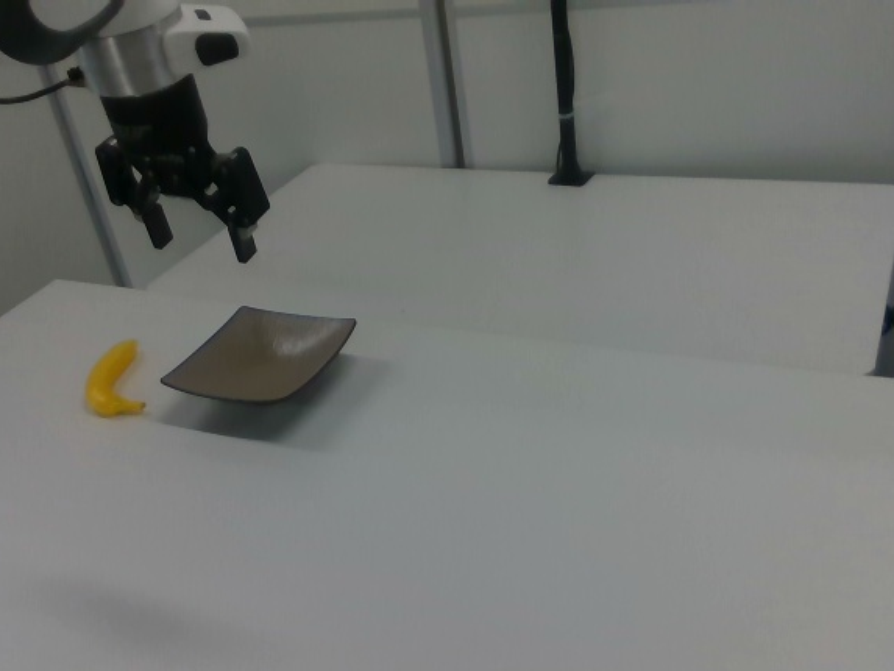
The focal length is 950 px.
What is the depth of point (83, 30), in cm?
63.3
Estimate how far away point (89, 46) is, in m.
0.695
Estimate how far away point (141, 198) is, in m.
0.826
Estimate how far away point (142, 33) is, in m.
0.694
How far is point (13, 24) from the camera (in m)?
0.597
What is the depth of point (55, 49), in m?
0.625
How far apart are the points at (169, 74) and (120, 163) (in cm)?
13.1
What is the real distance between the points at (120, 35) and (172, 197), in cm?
16.2
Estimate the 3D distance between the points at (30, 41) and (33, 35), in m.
0.005
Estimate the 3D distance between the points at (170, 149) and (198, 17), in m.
0.103
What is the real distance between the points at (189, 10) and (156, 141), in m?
0.105
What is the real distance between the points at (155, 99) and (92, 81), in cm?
4.6
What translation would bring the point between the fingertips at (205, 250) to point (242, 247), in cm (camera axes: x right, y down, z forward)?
4.1, 0.1, -3.2
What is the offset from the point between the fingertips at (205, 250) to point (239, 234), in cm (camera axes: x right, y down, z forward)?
4.0, -0.8, -4.1
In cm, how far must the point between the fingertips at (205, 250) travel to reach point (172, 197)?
6.2
